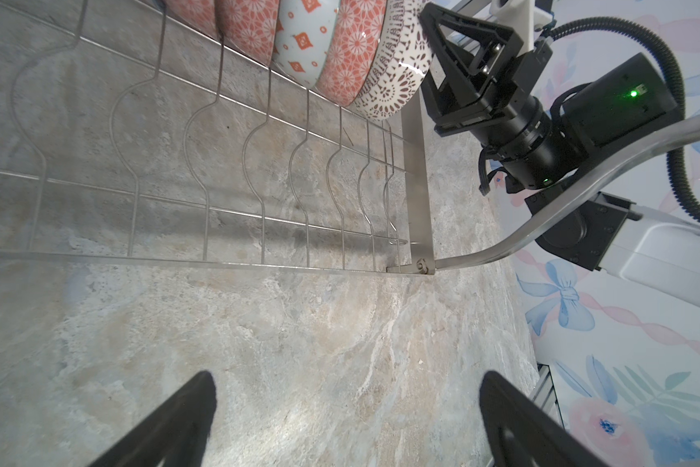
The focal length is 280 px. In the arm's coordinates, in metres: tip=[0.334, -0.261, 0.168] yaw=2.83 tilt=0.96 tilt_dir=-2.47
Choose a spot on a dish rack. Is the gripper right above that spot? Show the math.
Dish rack: at (148, 180)
Spot straight below the gripper: (219, 347)
Error right in the image ≈ -0.063 m
Error up in the image ≈ 0.111 m
Image right, in the arm's axes = (cos(yaw), sin(yaw)) = (cos(2.83), sin(2.83)) = (-0.952, 0.307)
Image up, in the arm's axes = (-sin(yaw), cos(yaw)) = (-0.307, -0.952)
Move = error right * image right + error up * image up = -0.063 * (-0.952, 0.307) + 0.111 * (-0.307, -0.952) = (0.026, -0.125) m
New position = tip + move = (0.334, -0.261) + (0.026, -0.125) = (0.360, -0.386) m
Length of the move = sqrt(0.026^2 + (-0.125)^2) = 0.128 m
Lined up (within 0.02 m)? 0.128 >= 0.02, so no
